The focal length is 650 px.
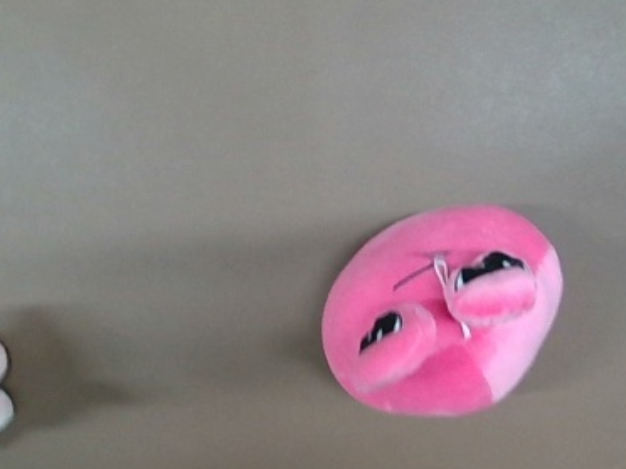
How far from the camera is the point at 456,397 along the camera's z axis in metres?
0.428

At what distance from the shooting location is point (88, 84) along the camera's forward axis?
592 millimetres

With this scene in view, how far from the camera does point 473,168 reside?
53.5cm

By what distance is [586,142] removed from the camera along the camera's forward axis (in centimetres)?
51.4

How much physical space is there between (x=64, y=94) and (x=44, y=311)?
0.651 ft

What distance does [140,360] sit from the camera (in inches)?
24.32

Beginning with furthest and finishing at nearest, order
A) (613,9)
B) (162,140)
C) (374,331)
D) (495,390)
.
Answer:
(162,140) → (613,9) → (495,390) → (374,331)

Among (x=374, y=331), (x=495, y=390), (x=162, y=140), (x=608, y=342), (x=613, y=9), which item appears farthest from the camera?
(x=162, y=140)

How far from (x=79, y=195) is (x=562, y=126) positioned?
42.2cm

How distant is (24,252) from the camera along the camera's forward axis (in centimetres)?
62.6

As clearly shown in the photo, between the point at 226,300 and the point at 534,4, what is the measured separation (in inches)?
14.14

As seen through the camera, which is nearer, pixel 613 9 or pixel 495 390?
pixel 495 390

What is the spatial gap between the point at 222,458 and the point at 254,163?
0.277 metres

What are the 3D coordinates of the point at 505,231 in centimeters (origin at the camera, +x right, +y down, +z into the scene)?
(13.8, -0.2, 45.4)

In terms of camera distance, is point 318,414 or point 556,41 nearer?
point 556,41

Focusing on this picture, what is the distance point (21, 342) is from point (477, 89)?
476mm

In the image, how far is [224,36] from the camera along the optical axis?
0.562 metres

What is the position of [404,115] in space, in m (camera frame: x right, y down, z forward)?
(0.077, -0.098, 0.541)

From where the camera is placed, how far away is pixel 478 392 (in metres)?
0.427

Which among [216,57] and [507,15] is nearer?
[507,15]

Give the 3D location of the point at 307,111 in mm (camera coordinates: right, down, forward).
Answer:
(-4, -102, 557)

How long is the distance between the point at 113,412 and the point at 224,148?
273 millimetres

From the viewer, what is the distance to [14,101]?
1.992 feet
